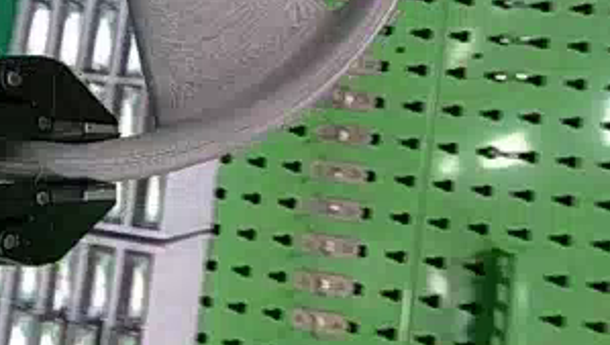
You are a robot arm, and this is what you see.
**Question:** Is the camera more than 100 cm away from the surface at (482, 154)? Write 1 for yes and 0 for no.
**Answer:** 0

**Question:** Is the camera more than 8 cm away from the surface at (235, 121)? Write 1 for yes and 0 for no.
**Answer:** 1

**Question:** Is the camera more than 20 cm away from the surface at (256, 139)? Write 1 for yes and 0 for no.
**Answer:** 0

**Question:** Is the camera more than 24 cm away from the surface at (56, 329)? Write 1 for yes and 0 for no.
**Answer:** 1

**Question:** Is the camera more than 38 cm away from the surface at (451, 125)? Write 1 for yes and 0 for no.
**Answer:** 1

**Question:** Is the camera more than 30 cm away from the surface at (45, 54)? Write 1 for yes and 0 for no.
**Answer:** 1

